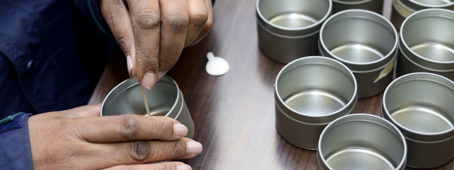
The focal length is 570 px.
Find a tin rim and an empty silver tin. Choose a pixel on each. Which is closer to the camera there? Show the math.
Tin rim: pixel (317, 116), depth ≈ 47.3 cm
Empty silver tin: pixel (312, 98), depth ≈ 54.9 cm
Comparison: 47.3 < 54.9
Closer: tin rim
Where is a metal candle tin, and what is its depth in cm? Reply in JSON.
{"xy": [154, 98], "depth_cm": 54.0}
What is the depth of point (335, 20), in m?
0.56
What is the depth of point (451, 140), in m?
0.46
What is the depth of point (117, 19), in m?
0.51
